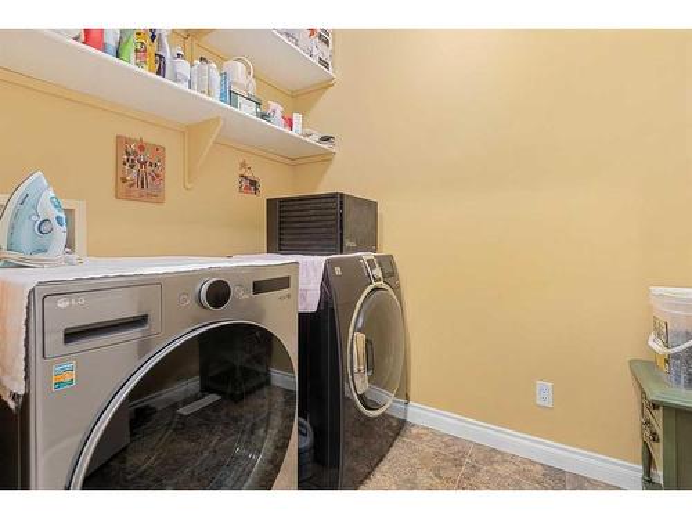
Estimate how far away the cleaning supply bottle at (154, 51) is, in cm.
126.0
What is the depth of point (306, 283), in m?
1.29
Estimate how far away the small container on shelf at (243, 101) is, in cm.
162.5
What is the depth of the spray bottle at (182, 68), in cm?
134.5
